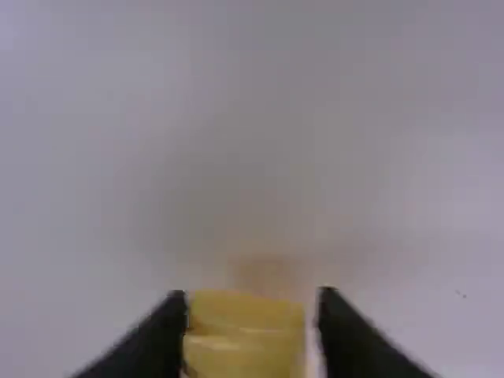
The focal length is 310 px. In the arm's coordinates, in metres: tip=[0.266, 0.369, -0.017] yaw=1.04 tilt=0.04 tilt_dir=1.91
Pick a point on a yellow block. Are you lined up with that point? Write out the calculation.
Yellow block: pixel (246, 339)
Spot straight below the gripper: (253, 269)
Error right in the picture ≈ -0.003 m
Error up in the picture ≈ -0.009 m
Picture right, in the arm's axes = (cos(yaw), sin(yaw)) = (cos(1.04), sin(1.04)) = (0.506, 0.862)
Picture up, in the arm's axes = (-sin(yaw), cos(yaw)) = (-0.862, 0.506)
Move = error right × picture right + error up × picture up = -0.003 × (0.506, 0.862) + (-0.009) × (-0.862, 0.506) = (0.006, -0.007) m
Goal = tip + move = (0.266, 0.369) + (0.006, -0.007) = (0.272, 0.362) m
Distance to move = √(0.006² + (-0.007)²) = 0.009 m
Lined up (within 0.02 m)? 0.009 < 0.02, so yes
